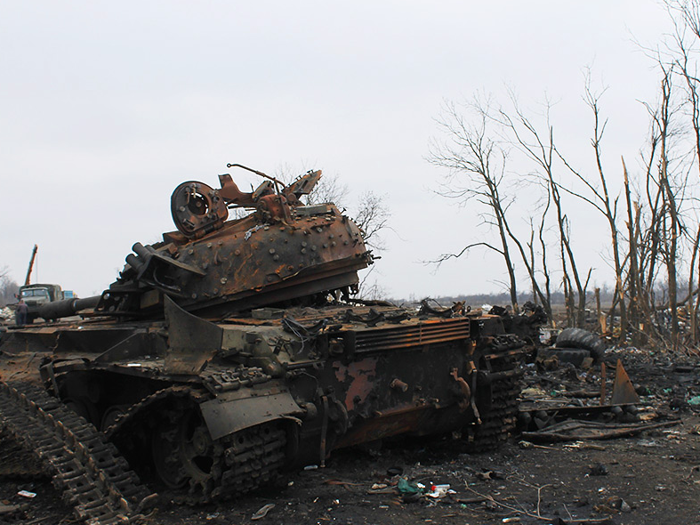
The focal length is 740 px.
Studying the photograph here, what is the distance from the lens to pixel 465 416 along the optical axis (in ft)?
26.4

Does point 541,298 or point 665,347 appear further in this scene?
point 541,298

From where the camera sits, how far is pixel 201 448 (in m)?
6.25

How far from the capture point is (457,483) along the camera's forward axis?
22.2 ft

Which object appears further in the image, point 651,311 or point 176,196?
point 651,311

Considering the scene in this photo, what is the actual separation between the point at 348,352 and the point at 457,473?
1773 mm

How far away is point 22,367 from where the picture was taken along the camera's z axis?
26.9 feet

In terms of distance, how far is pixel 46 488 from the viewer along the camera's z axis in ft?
23.5

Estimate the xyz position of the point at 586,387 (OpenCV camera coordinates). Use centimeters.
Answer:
(425, 225, 1312)

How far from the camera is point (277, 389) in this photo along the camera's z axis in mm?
6064

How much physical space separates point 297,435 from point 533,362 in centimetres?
986

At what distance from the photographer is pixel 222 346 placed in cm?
637

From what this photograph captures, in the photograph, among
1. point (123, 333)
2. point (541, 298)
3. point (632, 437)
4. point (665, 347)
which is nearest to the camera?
point (123, 333)

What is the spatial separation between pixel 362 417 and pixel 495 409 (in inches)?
80.0

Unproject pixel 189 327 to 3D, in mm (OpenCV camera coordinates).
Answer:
(-1433, 583, 6622)

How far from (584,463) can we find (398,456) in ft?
6.48

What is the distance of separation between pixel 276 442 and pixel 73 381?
263 cm

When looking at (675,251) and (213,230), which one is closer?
(213,230)

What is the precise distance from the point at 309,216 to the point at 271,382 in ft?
8.92

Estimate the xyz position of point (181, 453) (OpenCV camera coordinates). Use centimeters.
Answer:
(-148, 168, 653)

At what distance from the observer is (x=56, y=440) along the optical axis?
6.49m

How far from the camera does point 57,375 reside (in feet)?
23.8

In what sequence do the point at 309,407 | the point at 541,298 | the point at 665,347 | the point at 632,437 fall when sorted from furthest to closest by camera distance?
the point at 541,298 → the point at 665,347 → the point at 632,437 → the point at 309,407
